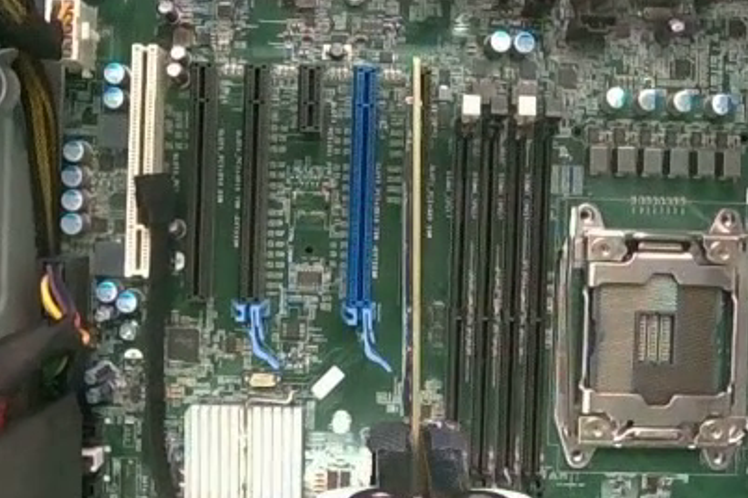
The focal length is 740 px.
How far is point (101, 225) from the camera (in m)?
0.281
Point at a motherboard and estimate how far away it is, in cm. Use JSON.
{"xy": [473, 194], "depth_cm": 28.2}
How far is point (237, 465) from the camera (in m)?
0.273
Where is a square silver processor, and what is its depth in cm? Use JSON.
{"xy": [655, 303], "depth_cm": 28.3}
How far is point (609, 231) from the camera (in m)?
0.282
